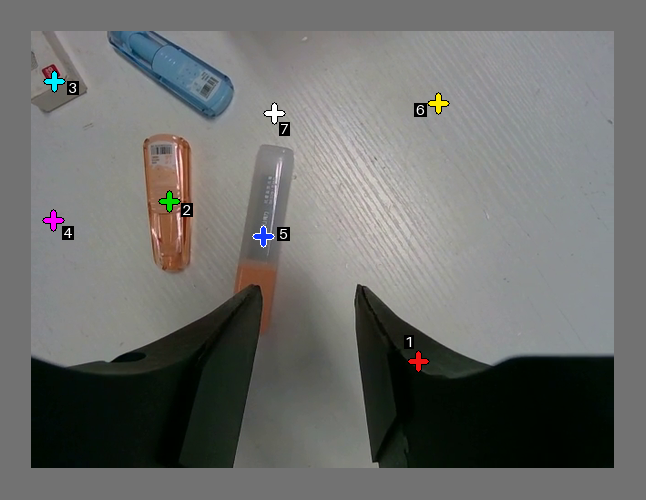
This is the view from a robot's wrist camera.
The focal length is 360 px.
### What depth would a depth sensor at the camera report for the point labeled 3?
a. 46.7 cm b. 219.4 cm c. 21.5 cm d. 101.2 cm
c. 21.5 cm

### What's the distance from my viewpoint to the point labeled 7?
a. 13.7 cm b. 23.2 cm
b. 23.2 cm

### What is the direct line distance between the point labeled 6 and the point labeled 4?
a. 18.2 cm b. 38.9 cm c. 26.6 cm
c. 26.6 cm

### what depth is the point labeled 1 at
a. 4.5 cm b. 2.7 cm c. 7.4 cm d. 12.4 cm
c. 7.4 cm

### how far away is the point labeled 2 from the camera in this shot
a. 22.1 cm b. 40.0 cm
a. 22.1 cm

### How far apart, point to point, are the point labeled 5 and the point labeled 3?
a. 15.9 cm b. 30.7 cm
a. 15.9 cm

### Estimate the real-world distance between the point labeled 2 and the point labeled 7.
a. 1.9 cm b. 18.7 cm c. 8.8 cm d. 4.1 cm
c. 8.8 cm

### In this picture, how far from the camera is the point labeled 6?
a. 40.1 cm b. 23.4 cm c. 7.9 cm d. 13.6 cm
b. 23.4 cm

